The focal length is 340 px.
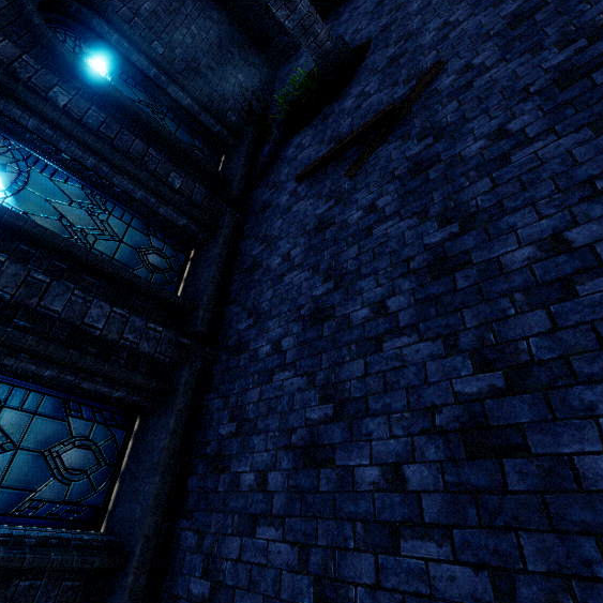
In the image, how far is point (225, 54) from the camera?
8.80 m

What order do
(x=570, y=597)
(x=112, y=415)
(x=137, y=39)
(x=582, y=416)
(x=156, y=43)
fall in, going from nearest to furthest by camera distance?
(x=570, y=597)
(x=582, y=416)
(x=112, y=415)
(x=137, y=39)
(x=156, y=43)

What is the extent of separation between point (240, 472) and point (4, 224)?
384 centimetres

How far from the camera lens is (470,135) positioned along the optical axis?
3.72 metres

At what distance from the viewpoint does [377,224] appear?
4116mm

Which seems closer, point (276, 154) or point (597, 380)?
point (597, 380)

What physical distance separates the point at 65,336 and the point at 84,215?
2.03m

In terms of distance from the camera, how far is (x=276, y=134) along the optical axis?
7609mm

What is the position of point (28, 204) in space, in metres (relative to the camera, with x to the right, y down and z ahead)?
(-3.68, -1.31, 4.39)

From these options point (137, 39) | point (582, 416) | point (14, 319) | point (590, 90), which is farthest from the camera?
point (137, 39)

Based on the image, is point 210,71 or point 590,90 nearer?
point 590,90

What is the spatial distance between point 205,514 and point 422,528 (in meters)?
2.57

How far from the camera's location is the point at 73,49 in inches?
224

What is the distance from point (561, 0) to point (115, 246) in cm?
636

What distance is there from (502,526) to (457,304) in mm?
1541

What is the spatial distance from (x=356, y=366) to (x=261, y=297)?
2.23 meters

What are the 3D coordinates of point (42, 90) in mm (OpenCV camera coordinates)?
(-3697, -3004, 4573)

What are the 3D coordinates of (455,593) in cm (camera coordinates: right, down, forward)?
(91, 173, 217)

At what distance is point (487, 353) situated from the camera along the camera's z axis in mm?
2628

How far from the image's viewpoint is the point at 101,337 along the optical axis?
4197 millimetres

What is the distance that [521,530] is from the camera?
2091 mm

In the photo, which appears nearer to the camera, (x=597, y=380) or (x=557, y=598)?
(x=557, y=598)

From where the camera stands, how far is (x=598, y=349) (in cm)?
220
